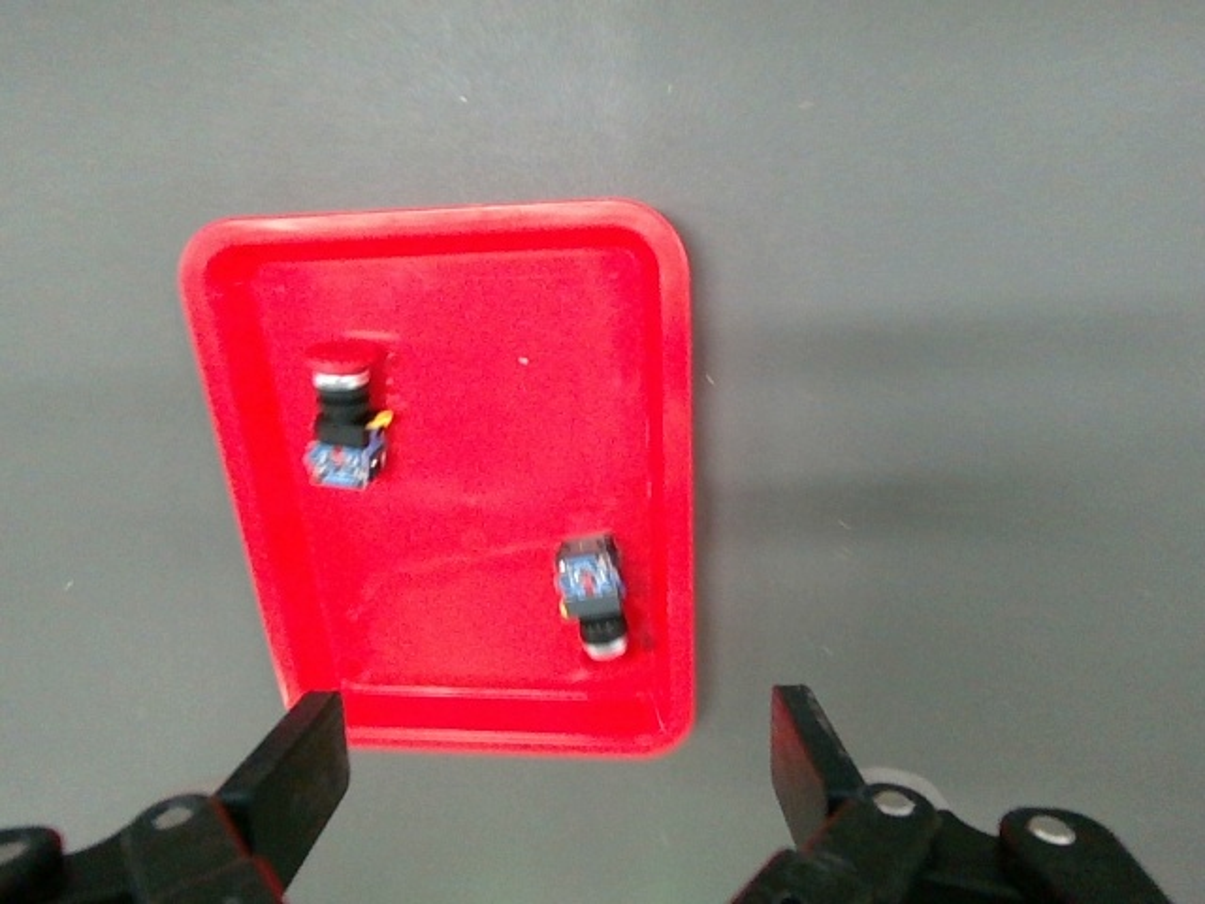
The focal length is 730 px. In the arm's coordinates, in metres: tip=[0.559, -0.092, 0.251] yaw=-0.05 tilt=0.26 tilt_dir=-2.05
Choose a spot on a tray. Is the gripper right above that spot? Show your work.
Tray: at (490, 377)
Going straight down, the gripper lands at: (640, 422)
Offset right in the image: about -0.083 m
Offset up in the image: about 0.026 m
Image right, in the arm's axes = (cos(yaw), sin(yaw)) = (cos(-0.05), sin(-0.05)) = (0.999, -0.050)
Image up, in the arm's axes = (-sin(yaw), cos(yaw)) = (0.050, 0.999)
Move = offset right * image right + offset up * image up = -0.083 * (0.999, -0.050) + 0.026 * (0.050, 0.999) = (-0.082, 0.030) m
New position = tip + move = (0.559, -0.092) + (-0.082, 0.030) = (0.477, -0.062) m
Length of the move = sqrt((-0.082)^2 + 0.030^2) = 0.087 m
Lined up (within 0.02 m)? 0.087 >= 0.02, so no
